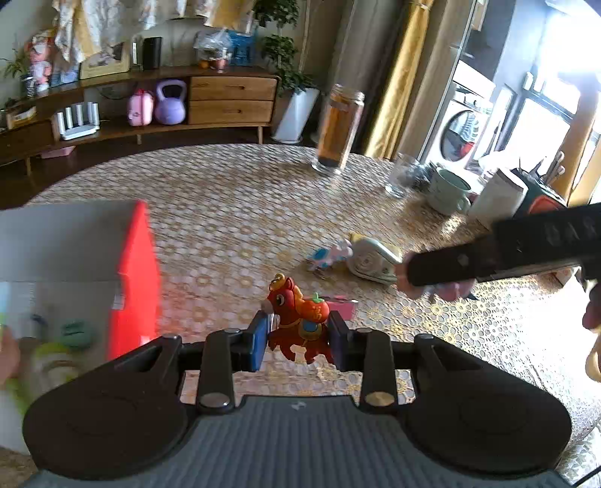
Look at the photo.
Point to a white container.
(496, 199)
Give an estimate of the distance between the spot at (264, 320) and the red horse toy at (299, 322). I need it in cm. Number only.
1.9
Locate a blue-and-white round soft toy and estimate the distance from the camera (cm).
no blue-and-white round soft toy in view
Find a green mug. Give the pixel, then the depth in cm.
(449, 190), 49.4 cm
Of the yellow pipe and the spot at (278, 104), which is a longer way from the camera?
not found
